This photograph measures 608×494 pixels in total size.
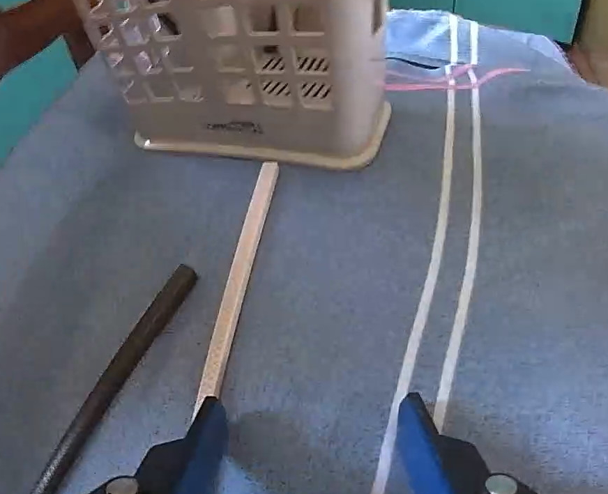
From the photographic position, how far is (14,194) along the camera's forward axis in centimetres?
18.7

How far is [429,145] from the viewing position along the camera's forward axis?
0.19 m

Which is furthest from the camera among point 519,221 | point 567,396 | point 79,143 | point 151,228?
point 79,143

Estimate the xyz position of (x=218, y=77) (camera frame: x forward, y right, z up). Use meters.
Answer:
(0.173, -0.037, 0.074)

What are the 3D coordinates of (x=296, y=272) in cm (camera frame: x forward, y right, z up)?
(15.7, -0.3, -0.9)

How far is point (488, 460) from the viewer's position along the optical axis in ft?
0.35

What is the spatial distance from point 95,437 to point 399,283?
11.9cm

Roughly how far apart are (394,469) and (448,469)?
3.6 centimetres

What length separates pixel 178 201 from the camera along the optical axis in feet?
0.62

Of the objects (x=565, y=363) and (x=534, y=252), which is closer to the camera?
(x=565, y=363)

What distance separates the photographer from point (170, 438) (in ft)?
0.40

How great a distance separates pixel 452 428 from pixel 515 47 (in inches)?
8.59

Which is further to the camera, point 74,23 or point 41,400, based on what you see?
point 74,23

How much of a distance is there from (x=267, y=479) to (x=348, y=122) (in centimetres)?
13.9

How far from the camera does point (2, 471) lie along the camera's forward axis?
4.48 inches

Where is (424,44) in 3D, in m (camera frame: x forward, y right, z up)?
(0.243, 0.074, 0.130)

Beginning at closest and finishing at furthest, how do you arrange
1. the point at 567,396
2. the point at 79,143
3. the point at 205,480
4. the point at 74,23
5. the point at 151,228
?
the point at 205,480 → the point at 567,396 → the point at 151,228 → the point at 79,143 → the point at 74,23

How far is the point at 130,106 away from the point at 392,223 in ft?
0.48

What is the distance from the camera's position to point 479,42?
0.742ft

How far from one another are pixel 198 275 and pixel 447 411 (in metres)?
0.10

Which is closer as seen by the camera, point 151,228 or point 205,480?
point 205,480

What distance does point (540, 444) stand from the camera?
105 mm

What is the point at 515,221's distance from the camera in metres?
0.16
